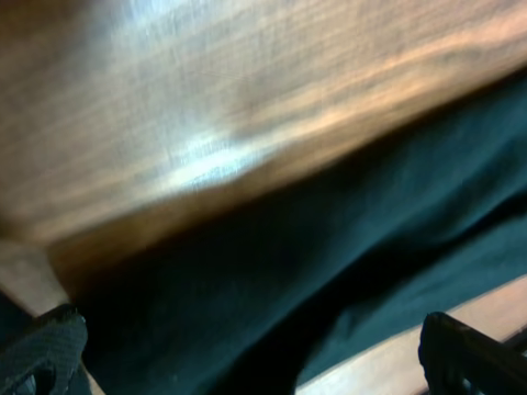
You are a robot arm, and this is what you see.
[request] In the direction the gripper is pointing, how far off is the dark cloth at <455, 207>?
A: 1.3 cm B: 7.7 cm C: 4.3 cm D: 2.4 cm
[reply] B
[request] The dark cloth at <455, 207> sideways from the fingers: how far?
A: 9.6 cm to the left B: 9.6 cm to the right
[reply] B
